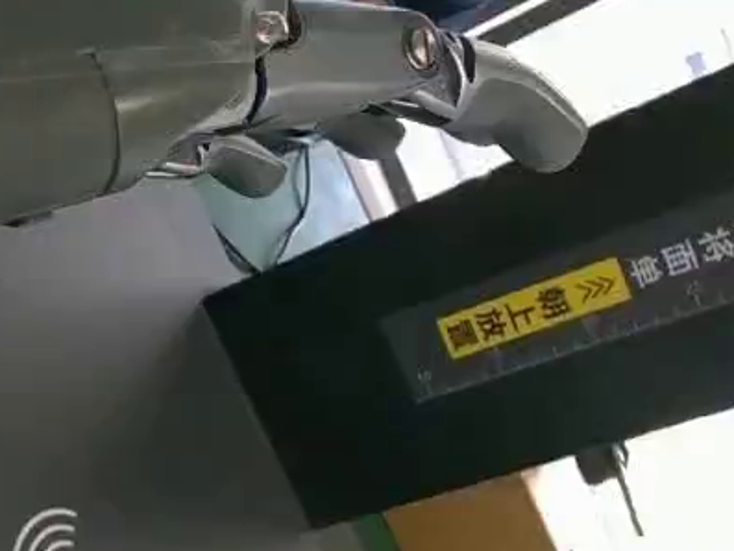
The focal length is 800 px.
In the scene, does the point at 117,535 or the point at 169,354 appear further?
the point at 169,354

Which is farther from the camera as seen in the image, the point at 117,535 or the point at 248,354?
the point at 248,354

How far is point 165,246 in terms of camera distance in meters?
0.448

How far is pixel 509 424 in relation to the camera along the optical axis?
39.2 cm

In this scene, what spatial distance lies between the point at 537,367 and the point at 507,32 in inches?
85.51

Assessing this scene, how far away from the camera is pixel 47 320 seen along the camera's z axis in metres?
0.338

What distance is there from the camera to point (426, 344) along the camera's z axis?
15.71 inches

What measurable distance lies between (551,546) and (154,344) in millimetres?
323

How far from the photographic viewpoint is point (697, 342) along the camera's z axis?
1.166 ft

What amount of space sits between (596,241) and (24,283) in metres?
0.251

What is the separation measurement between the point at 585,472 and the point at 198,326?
0.323 meters

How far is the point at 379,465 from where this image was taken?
420 millimetres

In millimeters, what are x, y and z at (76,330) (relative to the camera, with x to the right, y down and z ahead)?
(-129, 25, 353)

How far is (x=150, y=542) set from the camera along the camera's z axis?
33.5 cm

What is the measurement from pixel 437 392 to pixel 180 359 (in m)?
0.134

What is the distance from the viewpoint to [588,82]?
2.352m

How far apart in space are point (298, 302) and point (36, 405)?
0.149 metres

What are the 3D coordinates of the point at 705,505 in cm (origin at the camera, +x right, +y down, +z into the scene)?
(101.0, 68.6, 228.2)

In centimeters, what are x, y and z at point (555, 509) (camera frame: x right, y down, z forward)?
(14.2, 17.7, 58.2)

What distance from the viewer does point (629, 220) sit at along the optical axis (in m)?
0.357
